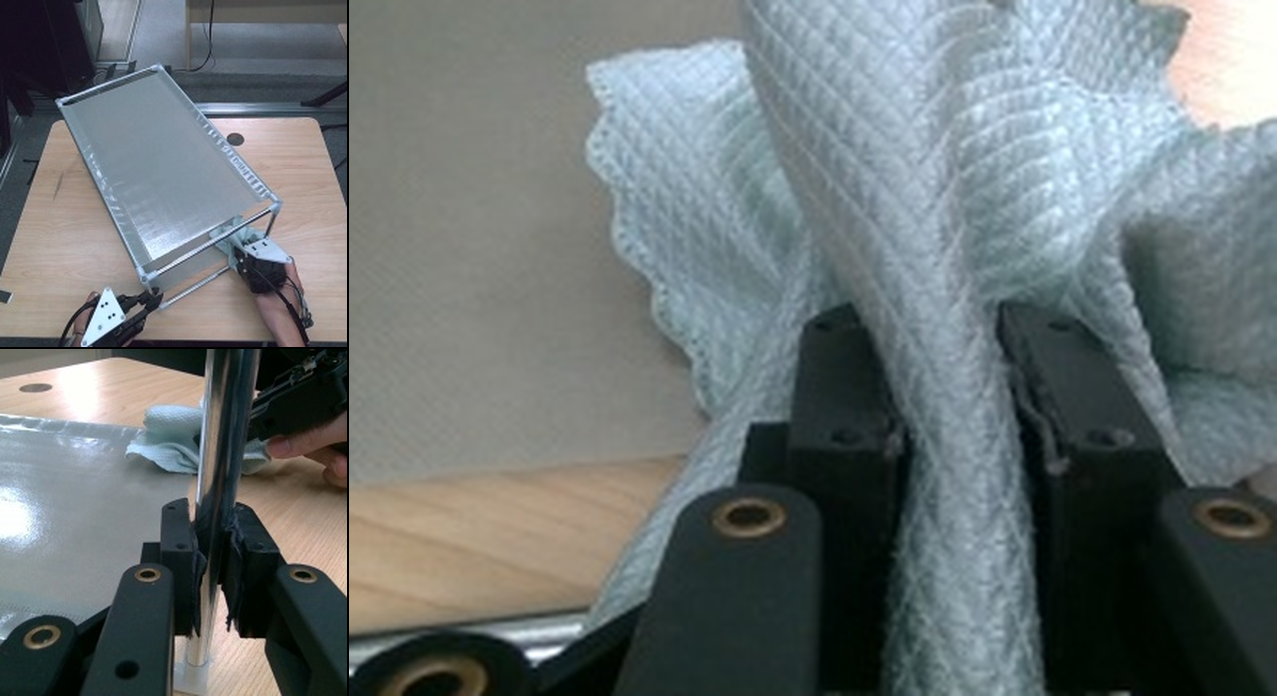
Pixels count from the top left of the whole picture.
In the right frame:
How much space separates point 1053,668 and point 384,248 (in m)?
0.12

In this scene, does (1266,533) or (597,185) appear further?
(597,185)

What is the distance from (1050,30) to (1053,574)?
6.4cm

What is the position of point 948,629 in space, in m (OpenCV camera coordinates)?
(0.011, 0.023, 0.074)

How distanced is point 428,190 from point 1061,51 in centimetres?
10.6

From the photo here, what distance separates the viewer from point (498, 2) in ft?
0.59

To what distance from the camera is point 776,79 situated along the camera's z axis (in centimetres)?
9.3

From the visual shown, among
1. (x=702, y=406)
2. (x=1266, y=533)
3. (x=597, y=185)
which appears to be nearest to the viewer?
(x=1266, y=533)

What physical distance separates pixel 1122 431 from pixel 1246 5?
0.14 meters

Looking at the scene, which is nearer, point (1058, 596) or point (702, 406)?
point (1058, 596)

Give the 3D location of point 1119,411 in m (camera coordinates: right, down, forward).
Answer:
(0.028, 0.006, 0.078)

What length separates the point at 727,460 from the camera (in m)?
0.10

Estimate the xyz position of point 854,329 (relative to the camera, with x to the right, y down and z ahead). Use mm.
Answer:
(5, -2, 95)

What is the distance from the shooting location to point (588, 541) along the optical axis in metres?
0.12

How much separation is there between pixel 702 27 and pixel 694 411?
94 millimetres

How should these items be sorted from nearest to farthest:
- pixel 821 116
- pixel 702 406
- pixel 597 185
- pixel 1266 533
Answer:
pixel 1266 533 → pixel 821 116 → pixel 702 406 → pixel 597 185

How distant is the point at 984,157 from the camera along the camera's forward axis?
0.09m

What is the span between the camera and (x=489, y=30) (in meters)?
0.17

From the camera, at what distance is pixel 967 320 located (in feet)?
0.28

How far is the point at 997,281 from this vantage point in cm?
9.6

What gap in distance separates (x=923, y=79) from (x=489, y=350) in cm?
7.9

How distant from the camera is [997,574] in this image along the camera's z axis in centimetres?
7.6

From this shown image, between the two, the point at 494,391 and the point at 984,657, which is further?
the point at 494,391
